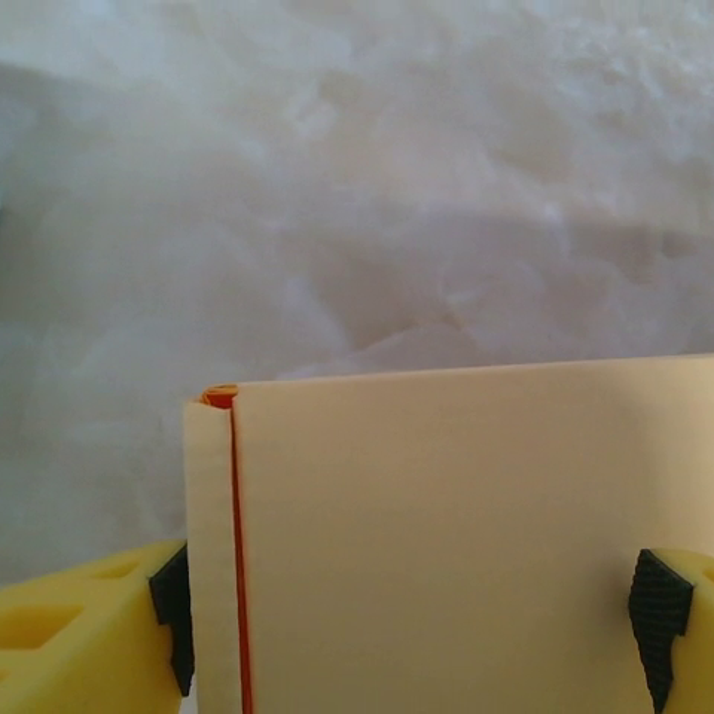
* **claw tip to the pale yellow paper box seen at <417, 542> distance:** 1.1 centimeters
